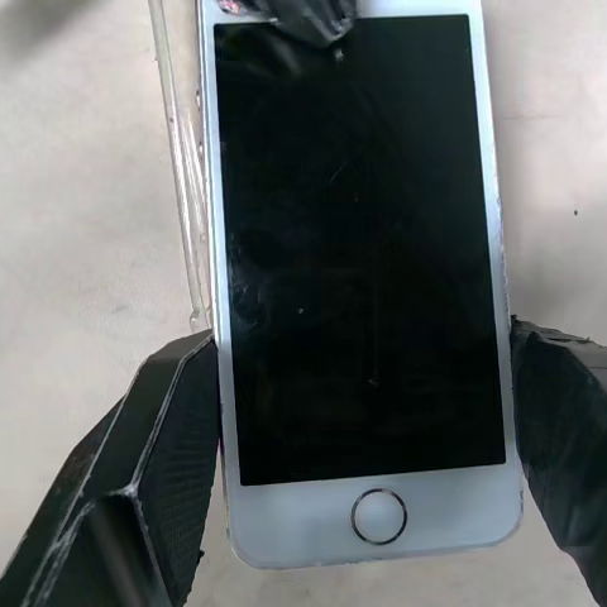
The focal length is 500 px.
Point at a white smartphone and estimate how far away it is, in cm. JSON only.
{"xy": [358, 252], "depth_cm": 9.0}
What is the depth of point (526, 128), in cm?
11.3
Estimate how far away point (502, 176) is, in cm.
11.3
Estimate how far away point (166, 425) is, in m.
0.07
